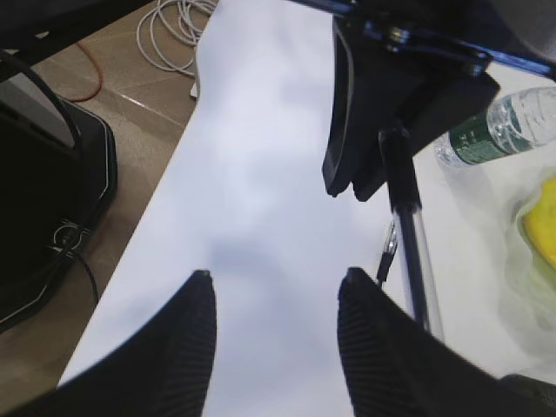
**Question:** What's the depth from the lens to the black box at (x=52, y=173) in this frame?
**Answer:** That's 33.9 inches.

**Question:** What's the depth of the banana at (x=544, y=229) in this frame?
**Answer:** That's 20.2 inches.

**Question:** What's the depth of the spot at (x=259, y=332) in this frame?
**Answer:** That's 16.2 inches.

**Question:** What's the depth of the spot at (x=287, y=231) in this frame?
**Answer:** That's 17.1 inches.

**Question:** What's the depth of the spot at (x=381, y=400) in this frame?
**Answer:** That's 3.2 inches.

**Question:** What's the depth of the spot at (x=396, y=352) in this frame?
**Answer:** That's 3.1 inches.

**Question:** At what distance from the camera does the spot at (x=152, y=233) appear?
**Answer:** 15.2 inches or so.

